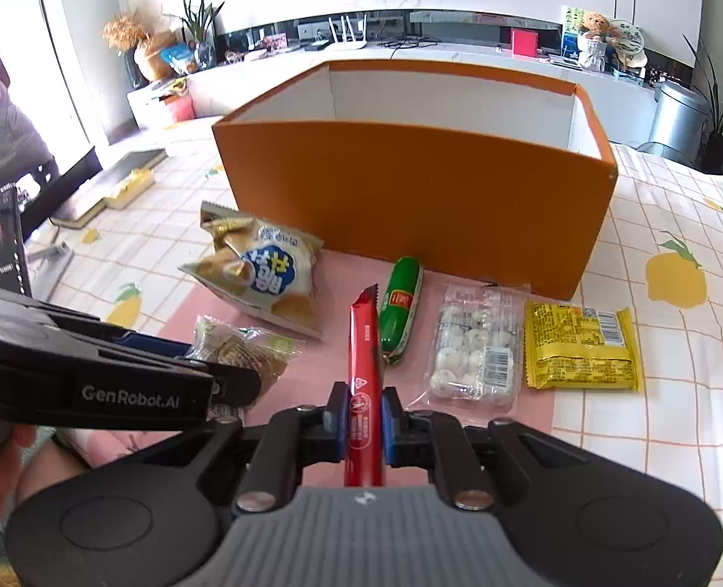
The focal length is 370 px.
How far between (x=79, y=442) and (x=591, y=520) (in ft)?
1.022

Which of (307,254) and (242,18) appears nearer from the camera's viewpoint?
(307,254)

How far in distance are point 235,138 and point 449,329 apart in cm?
21.1

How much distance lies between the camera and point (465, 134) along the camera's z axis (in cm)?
19.0

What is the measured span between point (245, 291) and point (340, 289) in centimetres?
7.6

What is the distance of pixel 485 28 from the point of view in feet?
4.553

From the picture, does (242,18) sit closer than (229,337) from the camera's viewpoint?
No

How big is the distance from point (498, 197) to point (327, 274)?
5.61 inches

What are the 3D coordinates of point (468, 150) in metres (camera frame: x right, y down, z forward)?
(0.062, -0.084, 0.197)

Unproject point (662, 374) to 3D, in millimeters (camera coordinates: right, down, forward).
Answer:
(212, 55, 191)

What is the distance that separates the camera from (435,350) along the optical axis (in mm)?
225

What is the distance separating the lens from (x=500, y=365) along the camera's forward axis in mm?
202

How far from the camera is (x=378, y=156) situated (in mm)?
225

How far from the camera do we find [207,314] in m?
0.277

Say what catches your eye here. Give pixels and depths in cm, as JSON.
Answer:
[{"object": "red snack bar", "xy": [365, 369], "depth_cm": 13.5}, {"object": "yellow packet", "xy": [582, 350], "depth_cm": 20.4}]

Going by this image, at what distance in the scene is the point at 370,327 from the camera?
0.150 metres

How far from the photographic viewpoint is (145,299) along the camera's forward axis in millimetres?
297

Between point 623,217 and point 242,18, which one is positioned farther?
point 242,18
